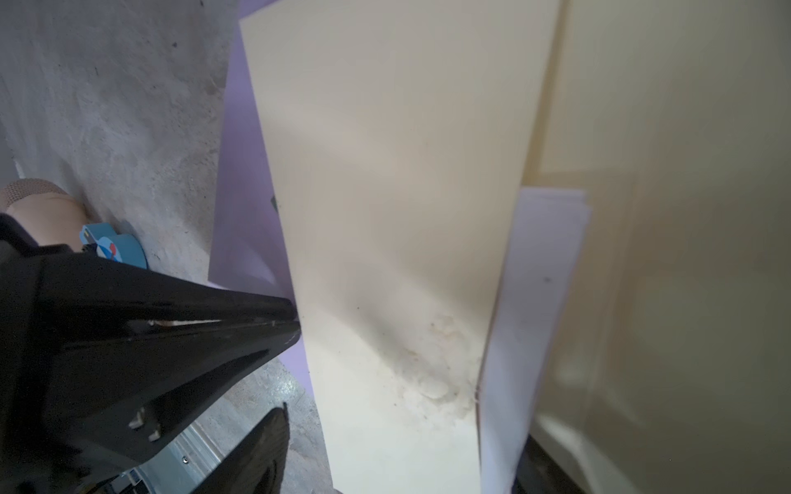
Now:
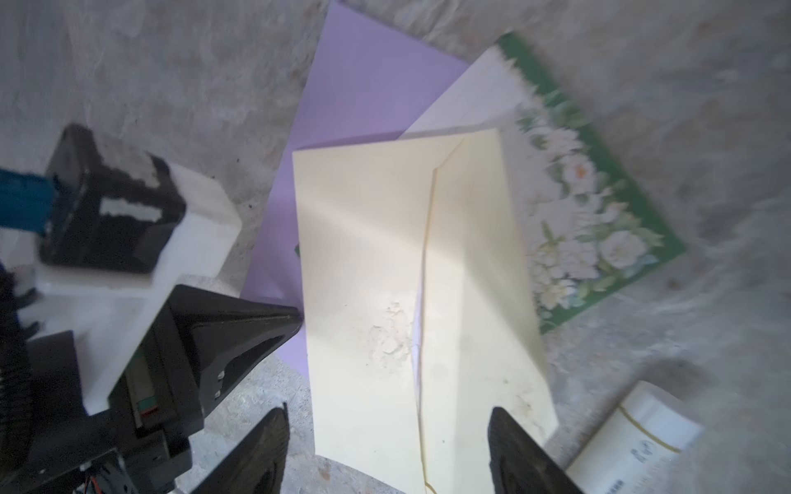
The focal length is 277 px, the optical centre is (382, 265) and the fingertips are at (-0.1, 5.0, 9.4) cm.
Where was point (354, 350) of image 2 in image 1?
[376, 378]
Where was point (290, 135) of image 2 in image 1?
out of view
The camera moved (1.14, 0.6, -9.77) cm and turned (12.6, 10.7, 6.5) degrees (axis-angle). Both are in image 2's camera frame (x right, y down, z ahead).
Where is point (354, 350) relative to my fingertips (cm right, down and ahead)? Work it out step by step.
Match in image 1: (376, 378)
Lens distortion: small
Without the rotation = (376, 378) rotated by (-12.6, -10.7, -6.5) degrees = (338, 464)
Shift in y = 464 - 350 = 114 px
Pixels from centre = 464 - 265 = 199 px
Depth = (focal length * move down - pixels from centre * move ahead) / shift = (277 * 0.6 - 199 * (-9.77)) / 114 = (166.2 - (-1944.23)) / 114 = 2110.43 / 114 = 18.5 cm
Right of the camera: about -1.9 cm
Down from the camera: about 5.3 cm
Offset = (right, down, depth) - fingertips = (-1.9, 5.3, 18.5) - (-0.1, 5.0, 9.4) = (-1.8, 0.3, 9.1) cm
Between the fingers? no
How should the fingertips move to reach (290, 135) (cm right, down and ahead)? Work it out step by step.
Match in image 1: out of view, so can't triangulate
Estimated depth: about 18.5 cm
Right of the camera: about -6.1 cm
Down from the camera: about -8.1 cm
Offset = (right, down, depth) - fingertips = (-6.1, -8.1, 18.5) - (-0.1, 5.0, 9.4) = (-6.0, -13.1, 9.1) cm
Between the fingers? no
